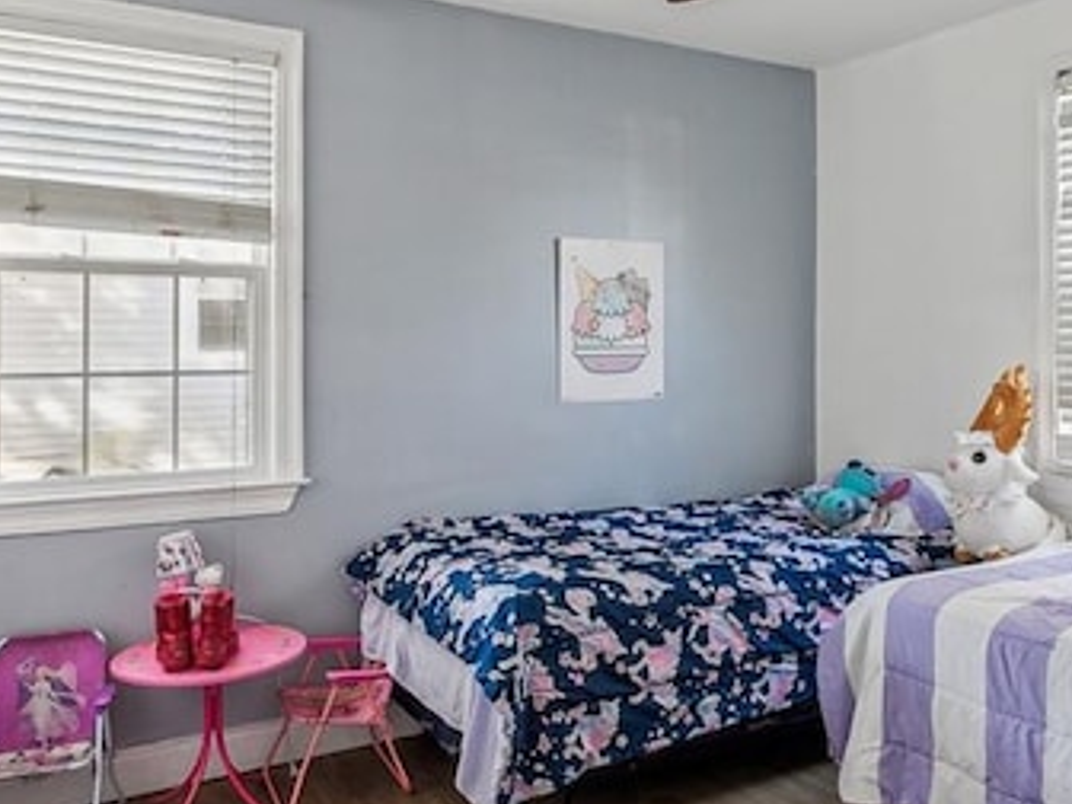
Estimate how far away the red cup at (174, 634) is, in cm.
284.2
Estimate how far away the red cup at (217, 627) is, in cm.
287.7
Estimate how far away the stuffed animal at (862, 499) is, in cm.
375.0
